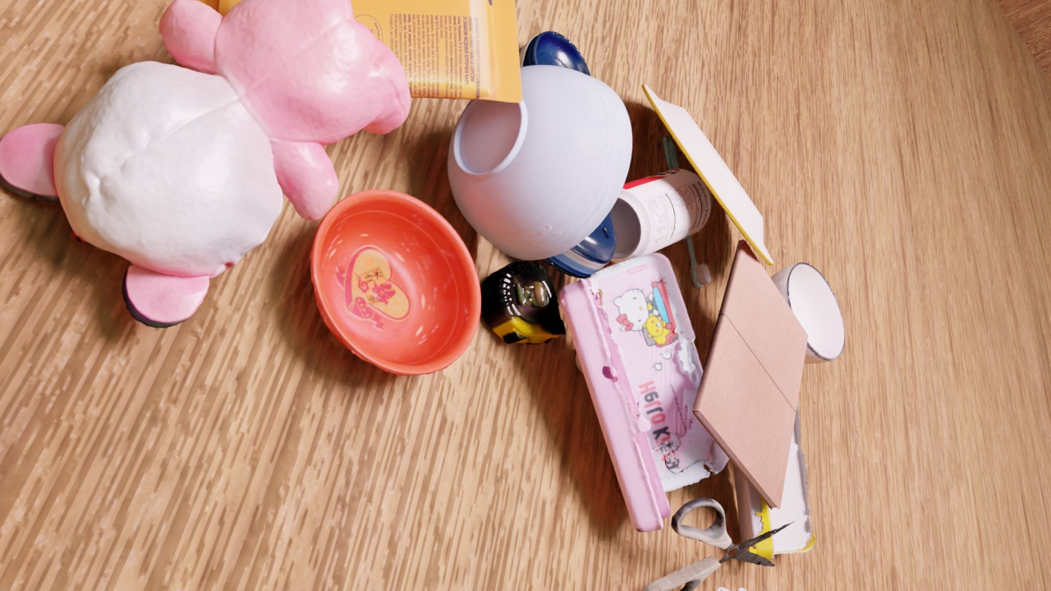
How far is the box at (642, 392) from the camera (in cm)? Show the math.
Endpoints: (579, 280), (662, 528)
Physical span ≈ 20.9 cm
Span in pixels = √((662 - 579)² + (528 - 280)²) = 262 px
Focal length ≈ 750 px
Distance from the camera = focal length · physical span / span in pixels = 750 · 20.9 / 262 = 59.8 cm
